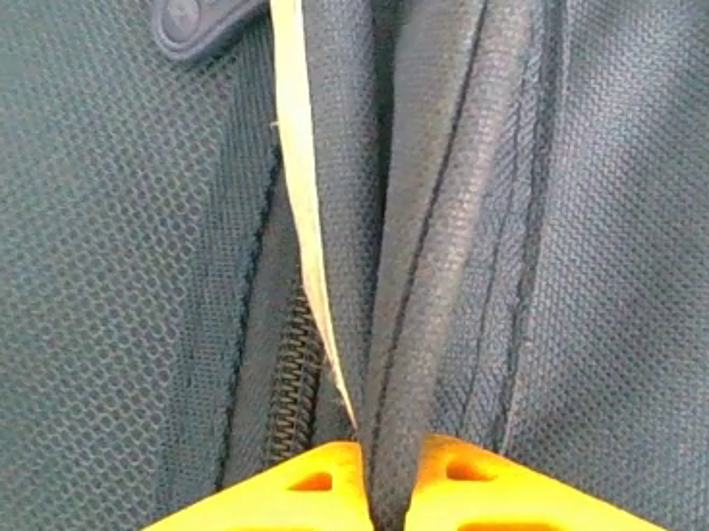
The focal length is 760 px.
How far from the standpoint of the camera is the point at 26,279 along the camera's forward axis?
12.0 cm

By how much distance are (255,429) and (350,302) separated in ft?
0.092

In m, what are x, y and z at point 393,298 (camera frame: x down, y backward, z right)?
(0.003, -0.082, 0.004)

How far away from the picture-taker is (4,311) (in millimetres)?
121

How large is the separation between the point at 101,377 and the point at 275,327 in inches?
1.14

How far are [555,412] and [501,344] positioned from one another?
0.012 metres

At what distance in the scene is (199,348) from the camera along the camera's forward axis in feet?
0.372

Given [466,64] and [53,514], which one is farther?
[53,514]

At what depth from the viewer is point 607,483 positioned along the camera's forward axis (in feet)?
0.333

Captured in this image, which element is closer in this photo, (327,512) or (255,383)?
(327,512)

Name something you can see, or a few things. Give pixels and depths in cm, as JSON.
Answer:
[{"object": "backpack", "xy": [20, 223], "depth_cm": 12.2}]

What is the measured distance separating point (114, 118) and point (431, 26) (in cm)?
5.7

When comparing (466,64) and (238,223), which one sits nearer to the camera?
(466,64)

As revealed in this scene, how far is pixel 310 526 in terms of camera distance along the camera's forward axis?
0.240 feet

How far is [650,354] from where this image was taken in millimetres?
104

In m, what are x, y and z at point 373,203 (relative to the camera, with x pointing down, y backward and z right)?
(-0.008, -0.094, 0.002)

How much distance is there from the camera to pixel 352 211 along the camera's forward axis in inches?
3.68

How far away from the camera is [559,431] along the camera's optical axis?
0.104m
